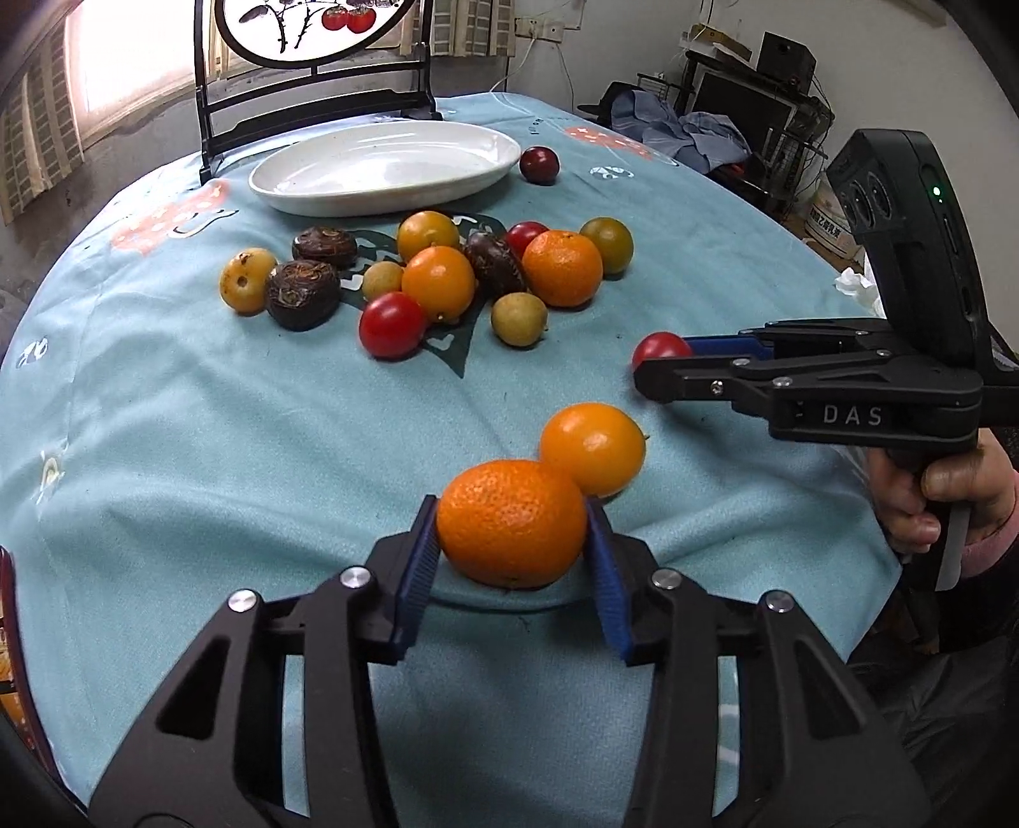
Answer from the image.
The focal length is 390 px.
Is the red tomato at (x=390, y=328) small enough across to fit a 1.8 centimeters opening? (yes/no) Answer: no
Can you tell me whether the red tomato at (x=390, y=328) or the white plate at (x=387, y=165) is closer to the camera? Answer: The red tomato, it seems.
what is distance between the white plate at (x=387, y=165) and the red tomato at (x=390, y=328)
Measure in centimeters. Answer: Best guess: 27.7 centimeters.
